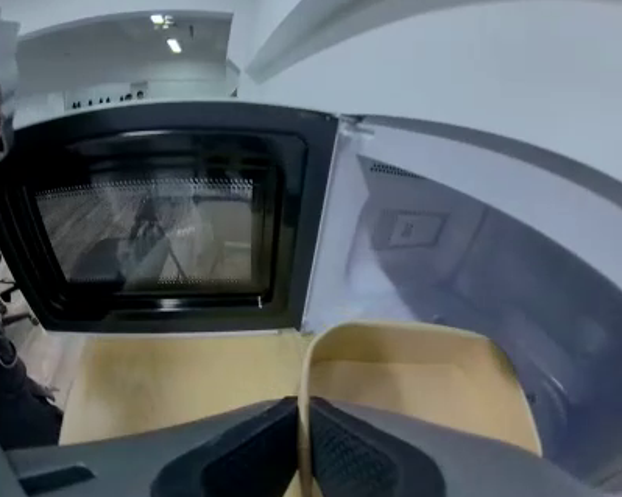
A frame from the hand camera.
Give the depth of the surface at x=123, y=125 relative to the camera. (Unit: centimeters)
13.7 cm
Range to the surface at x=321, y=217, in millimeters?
216 mm
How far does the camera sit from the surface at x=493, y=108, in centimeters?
8.7 cm
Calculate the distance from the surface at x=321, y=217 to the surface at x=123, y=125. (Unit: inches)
6.9 in
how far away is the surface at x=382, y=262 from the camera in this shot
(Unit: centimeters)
30.1 cm
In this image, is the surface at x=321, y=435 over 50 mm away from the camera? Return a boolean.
true
